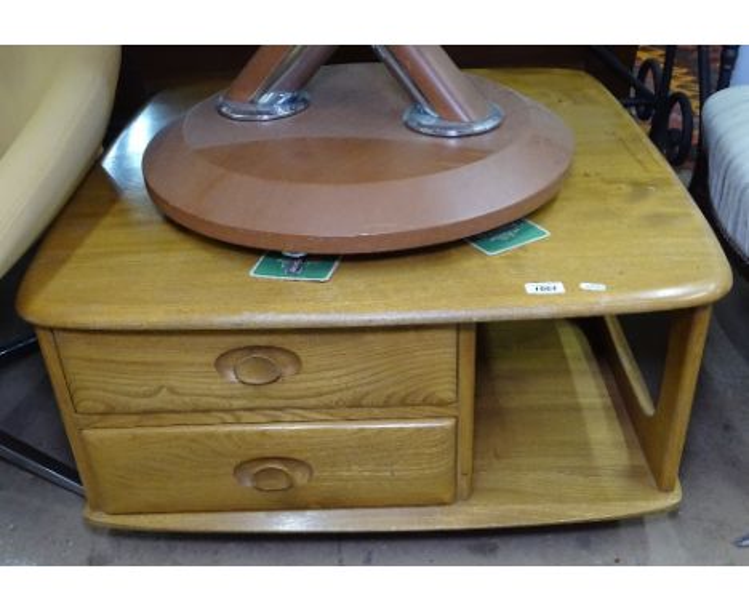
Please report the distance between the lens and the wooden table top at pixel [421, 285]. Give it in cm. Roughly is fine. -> 129 cm
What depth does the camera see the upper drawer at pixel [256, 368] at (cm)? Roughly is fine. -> 133 cm
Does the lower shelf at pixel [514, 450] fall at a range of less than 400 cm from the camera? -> yep
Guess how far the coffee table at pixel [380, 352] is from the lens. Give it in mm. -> 1321 mm
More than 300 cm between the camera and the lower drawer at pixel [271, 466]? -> nope
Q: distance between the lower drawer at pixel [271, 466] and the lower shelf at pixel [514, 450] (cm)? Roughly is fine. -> 34 cm
